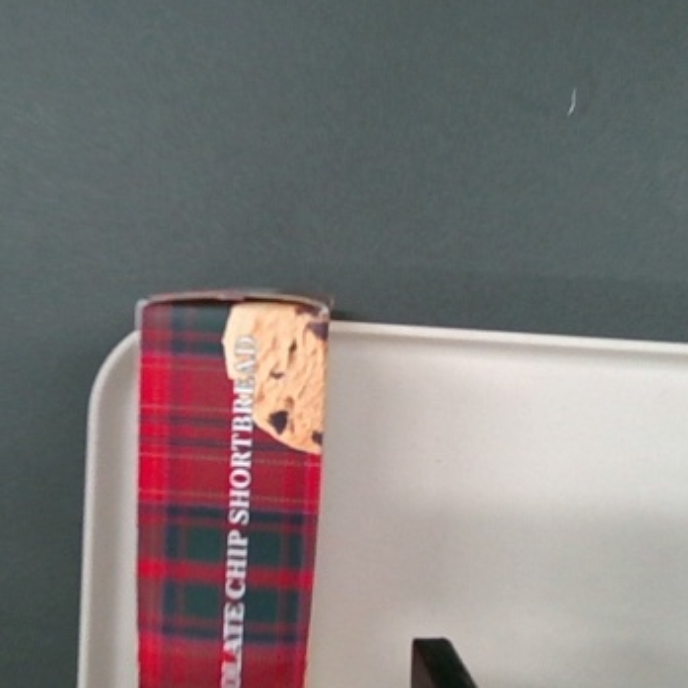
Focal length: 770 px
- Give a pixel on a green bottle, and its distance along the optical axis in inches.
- The camera can't see the green bottle from here.
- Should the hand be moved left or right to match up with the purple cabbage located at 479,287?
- I don't see the purple cabbage anywhere in the frame.
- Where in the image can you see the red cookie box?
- 230,588
